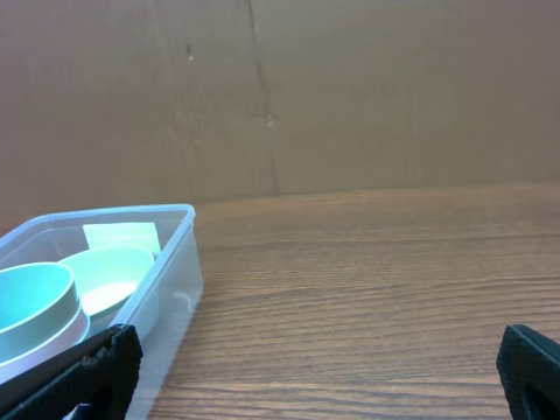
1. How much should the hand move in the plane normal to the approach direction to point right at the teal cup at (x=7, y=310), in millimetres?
212 mm to the left and 101 mm down.
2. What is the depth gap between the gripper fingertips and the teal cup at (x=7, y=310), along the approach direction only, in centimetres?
Roughly 13.3 cm.
